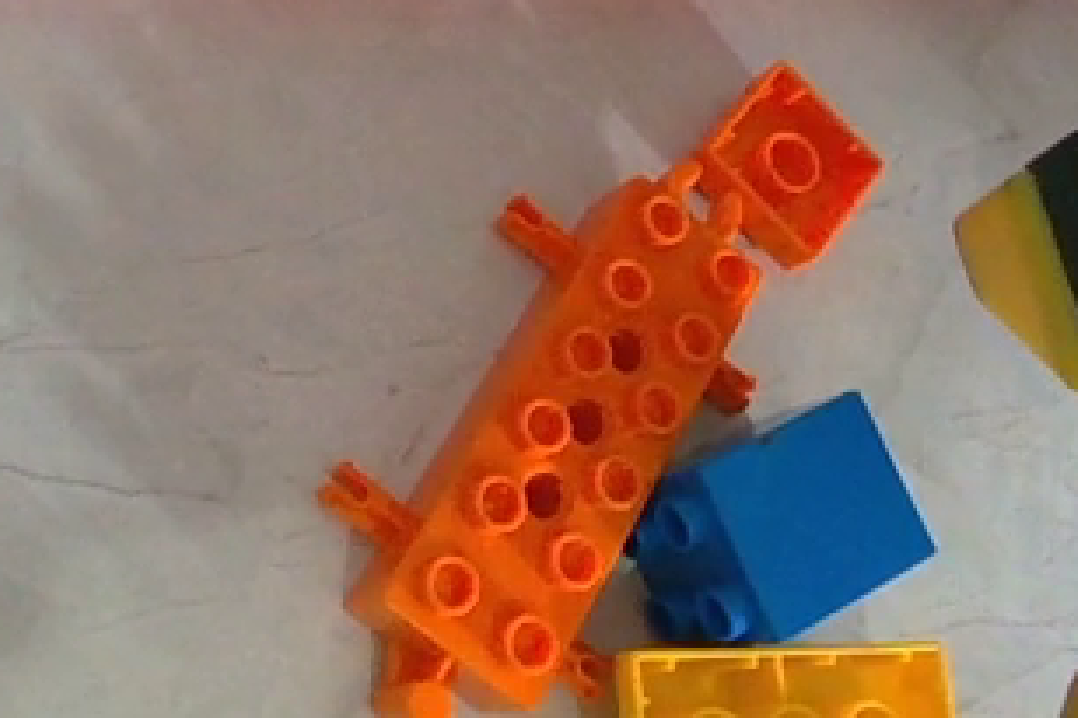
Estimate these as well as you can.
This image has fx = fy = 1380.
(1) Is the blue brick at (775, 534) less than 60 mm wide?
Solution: yes
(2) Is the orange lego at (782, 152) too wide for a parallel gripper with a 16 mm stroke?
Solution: yes
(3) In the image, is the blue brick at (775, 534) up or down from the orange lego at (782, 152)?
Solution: down
